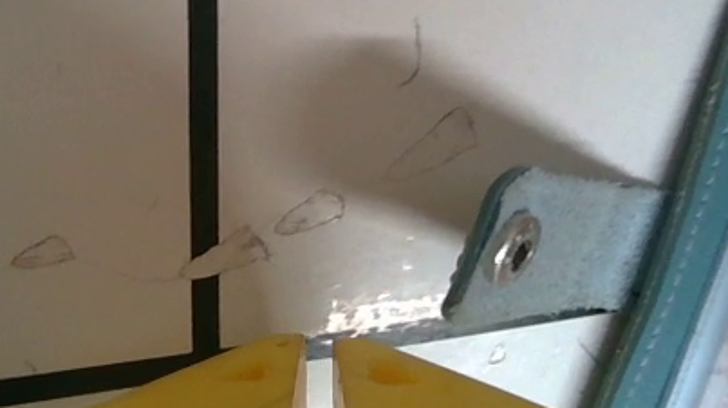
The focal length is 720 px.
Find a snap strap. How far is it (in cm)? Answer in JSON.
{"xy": [559, 241], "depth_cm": 11.4}
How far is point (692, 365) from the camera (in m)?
0.12
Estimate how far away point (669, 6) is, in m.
0.12
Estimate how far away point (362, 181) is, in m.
0.10
